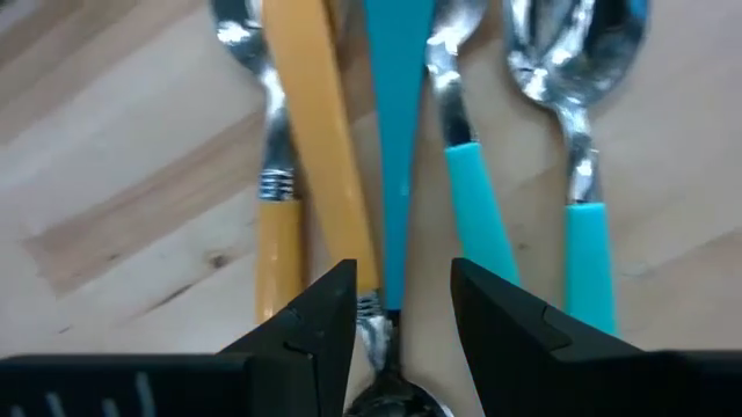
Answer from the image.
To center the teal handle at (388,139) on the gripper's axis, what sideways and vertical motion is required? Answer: Move 0.6 cm left and 3.8 cm up.
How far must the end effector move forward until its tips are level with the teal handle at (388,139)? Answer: Close to 1.4 cm.
